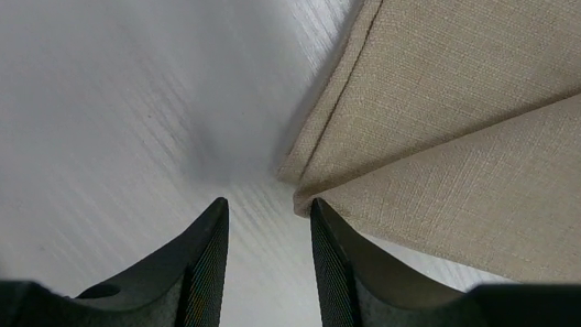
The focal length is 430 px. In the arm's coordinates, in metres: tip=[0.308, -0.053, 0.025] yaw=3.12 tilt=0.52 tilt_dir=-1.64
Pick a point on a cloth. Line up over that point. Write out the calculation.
Cloth: pixel (464, 134)
Spot straight below the gripper: (267, 193)
Gap right in the image ~ 0.073 m
Gap up in the image ~ 0.024 m
Image right, in the arm's axes = (cos(yaw), sin(yaw)) = (cos(3.12), sin(3.12)) = (-1.000, 0.022)
Image up, in the arm's axes = (-sin(yaw), cos(yaw)) = (-0.022, -1.000)
Move = gap right * image right + gap up * image up = 0.073 * (-1.000, 0.022) + 0.024 * (-0.022, -1.000) = (-0.074, -0.022) m
Goal = tip + move = (0.308, -0.053) + (-0.074, -0.022) = (0.234, -0.075) m
Distance to move = sqrt((-0.074)**2 + (-0.022)**2) = 0.077 m
Lined up before the move (within 0.02 m)? 0.077 >= 0.02, so no
